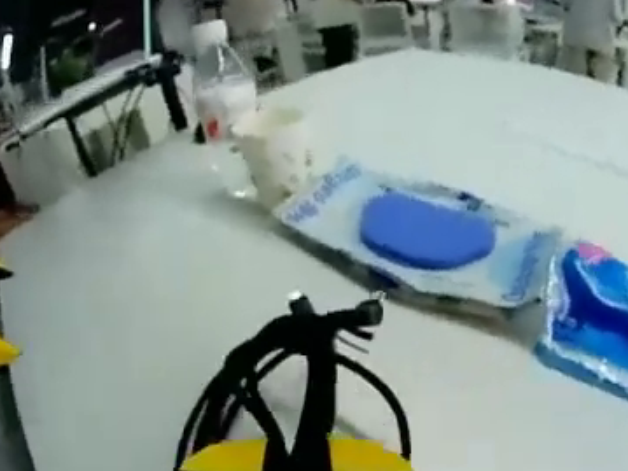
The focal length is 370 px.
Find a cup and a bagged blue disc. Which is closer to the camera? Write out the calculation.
Cup: pixel (273, 137), depth ≈ 28.0 cm
Bagged blue disc: pixel (413, 233), depth ≈ 25.3 cm
Comparison: 25.3 < 28.0
Closer: bagged blue disc
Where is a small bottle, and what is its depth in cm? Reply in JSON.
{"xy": [226, 95], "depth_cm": 30.6}
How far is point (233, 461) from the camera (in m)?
0.09
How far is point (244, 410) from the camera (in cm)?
18.5
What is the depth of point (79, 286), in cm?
30.9
